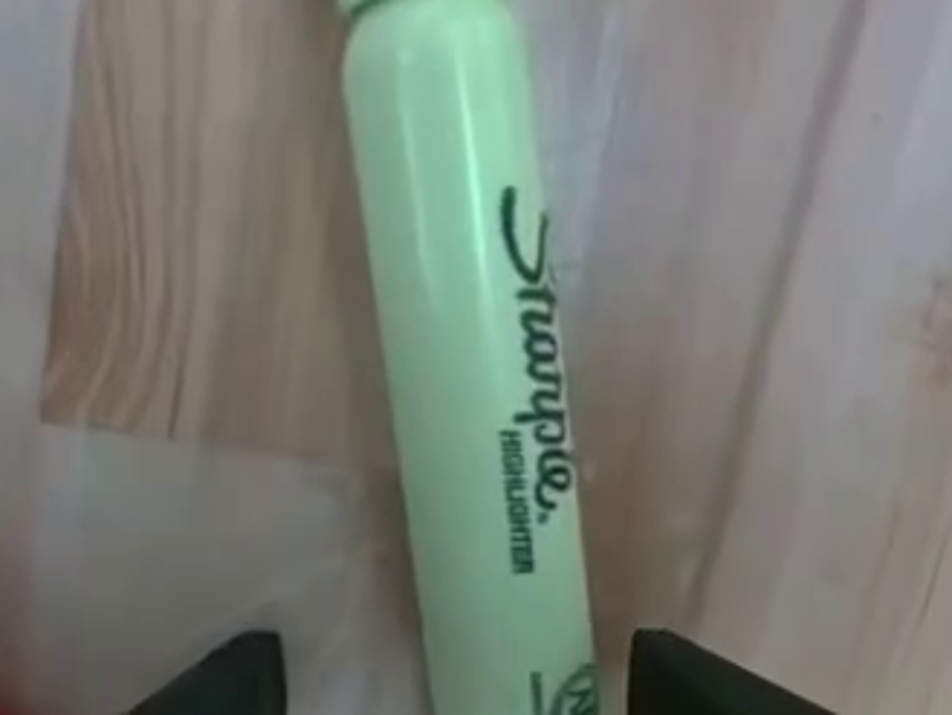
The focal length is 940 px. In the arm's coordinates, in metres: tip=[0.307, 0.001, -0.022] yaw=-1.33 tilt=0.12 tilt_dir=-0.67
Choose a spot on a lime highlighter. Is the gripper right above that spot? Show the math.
Lime highlighter: pixel (473, 467)
Going straight down, the gripper lands at: (451, 657)
Offset right in the image ≈ -0.003 m
Offset up in the image ≈ 0.027 m
Image right, in the arm's axes = (cos(yaw), sin(yaw)) = (cos(-1.33), sin(-1.33)) = (0.238, -0.971)
Image up, in the arm's axes = (-sin(yaw), cos(yaw)) = (0.971, 0.238)
Move = offset right · image right + offset up · image up = -0.003 · (0.238, -0.971) + 0.027 · (0.971, 0.238) = (0.026, 0.009) m
Goal = tip + move = (0.307, 0.001) + (0.026, 0.009) = (0.333, 0.010) m
Length of the move = √(0.026² + 0.009²) = 0.028 m
Lined up (within 0.02 m)? 0.028 ≥ 0.02, so no
